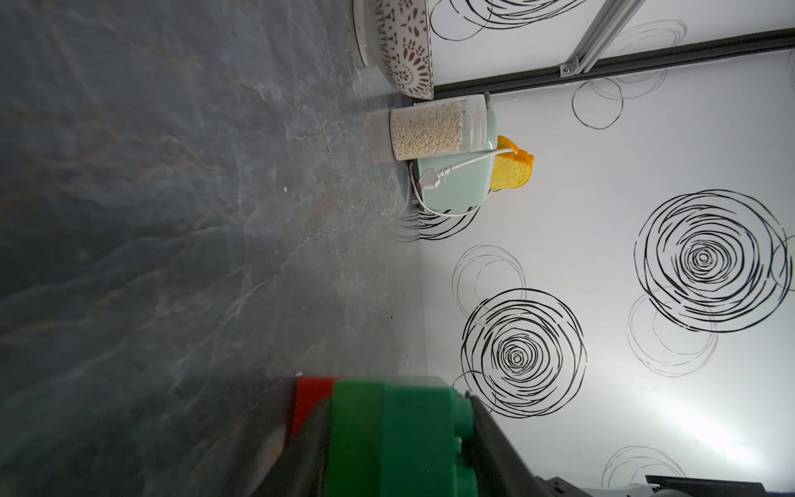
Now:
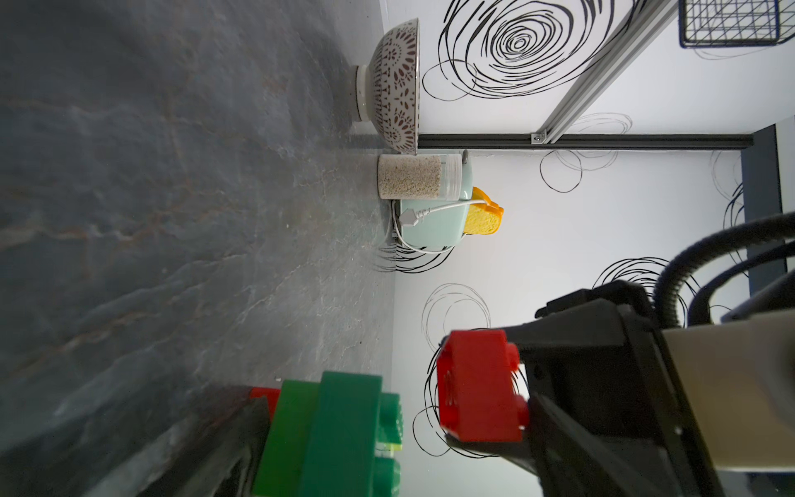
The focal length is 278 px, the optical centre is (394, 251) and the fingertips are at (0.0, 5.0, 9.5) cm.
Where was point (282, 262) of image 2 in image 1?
[284, 235]
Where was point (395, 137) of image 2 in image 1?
[406, 77]
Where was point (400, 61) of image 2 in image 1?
out of view
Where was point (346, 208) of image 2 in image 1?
[359, 170]
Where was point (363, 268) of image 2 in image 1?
[385, 238]
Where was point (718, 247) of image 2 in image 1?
out of view
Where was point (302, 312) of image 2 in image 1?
[319, 293]
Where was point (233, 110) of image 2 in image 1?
[173, 19]
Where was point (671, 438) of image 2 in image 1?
out of view
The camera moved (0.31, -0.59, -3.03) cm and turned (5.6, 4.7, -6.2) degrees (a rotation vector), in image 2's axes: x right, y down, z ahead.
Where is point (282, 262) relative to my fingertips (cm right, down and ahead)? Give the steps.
Same point in image 1: (284, 235)
Lens distortion: small
Without the rotation = (284, 235) rotated by (-5.6, -4.7, 6.2) degrees = (258, 249)
Parallax in x = 258 - 282 = -24 px
Pixels from centre = 258 - 394 = -136 px
Depth = (focal length * move right - pixels from centre * move ahead) / parallax = (278 * 0.31 - (-136) * (-3.03)) / (-24) = (86.18 - 412.08) / (-24) = -325.9 / (-24) = 13.6 cm
Right of the camera = (x - centre x) * depth / focal length = (282 - 394) * 13.6 / 278 = -5.5 cm
Down from the camera = (y - centre y) * depth / focal length = (262 - 251) * 13.6 / 278 = 0.5 cm
Offset = (right, down, depth) - fingertips = (-5.5, 0.5, 13.6) - (0.0, 5.0, 9.5) = (-5.5, -4.5, 4.1) cm
Between the fingers? no
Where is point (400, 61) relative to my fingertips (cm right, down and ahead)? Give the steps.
Same point in image 1: out of view, so can't triangulate
Depth ~ 23.6 cm
Right of the camera ~ 0.4 cm
Down from the camera ~ -15.1 cm
Offset = (right, down, depth) - fingertips = (0.4, -15.1, 23.6) - (0.0, 5.0, 9.5) = (0.4, -20.1, 14.1) cm
Between the fingers? no
